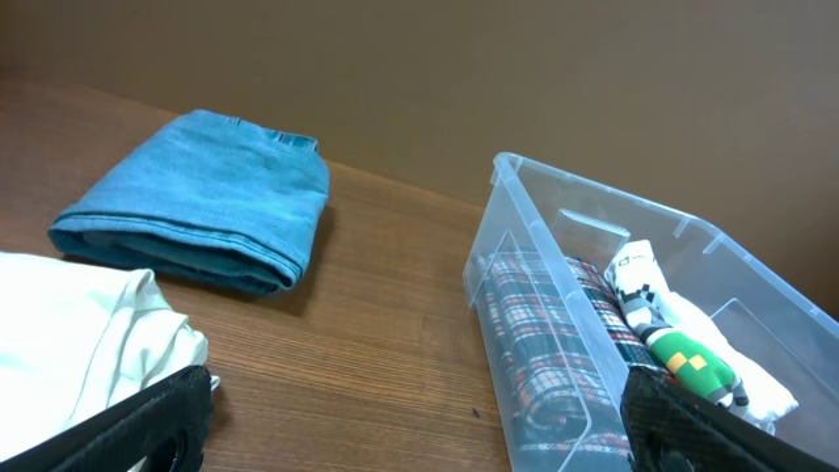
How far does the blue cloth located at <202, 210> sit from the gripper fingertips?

~29.4 cm

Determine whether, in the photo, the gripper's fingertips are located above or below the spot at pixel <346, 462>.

above

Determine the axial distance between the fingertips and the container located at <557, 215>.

~34.4 cm

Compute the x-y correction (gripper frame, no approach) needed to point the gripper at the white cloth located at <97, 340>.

left by 16.6 cm; down by 7.0 cm

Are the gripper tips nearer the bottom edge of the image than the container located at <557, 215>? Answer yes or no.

yes

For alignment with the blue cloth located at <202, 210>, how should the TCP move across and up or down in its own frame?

left by 17.1 cm; down by 5.4 cm

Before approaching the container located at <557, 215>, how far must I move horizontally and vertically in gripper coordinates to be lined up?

right by 14.2 cm; down by 10.5 cm

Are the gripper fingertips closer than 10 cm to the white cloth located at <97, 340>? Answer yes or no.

no

